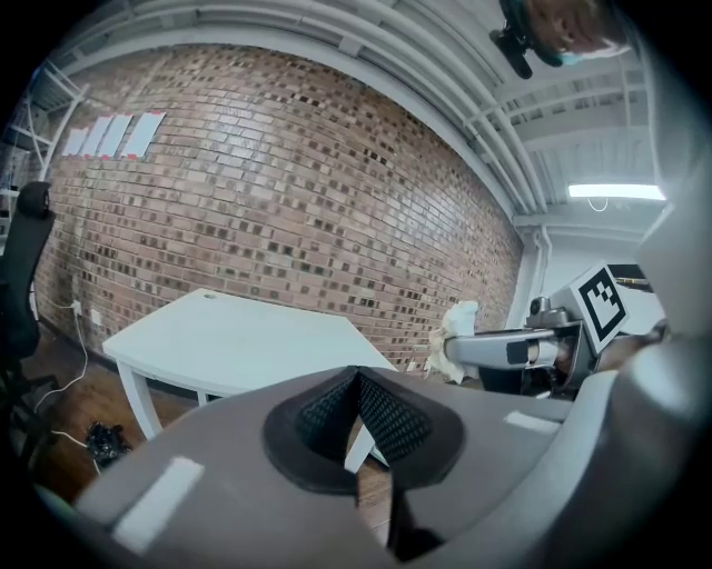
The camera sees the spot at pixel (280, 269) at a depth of 0.822 m.
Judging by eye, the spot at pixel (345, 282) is 0.978 m from the camera.
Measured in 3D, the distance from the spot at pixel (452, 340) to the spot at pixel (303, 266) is 0.822 m.
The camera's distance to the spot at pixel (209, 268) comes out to 0.675 m.
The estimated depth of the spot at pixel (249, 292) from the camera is 0.775 m.
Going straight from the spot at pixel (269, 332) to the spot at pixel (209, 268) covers 0.510 m.
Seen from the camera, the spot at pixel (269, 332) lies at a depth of 0.530 m.
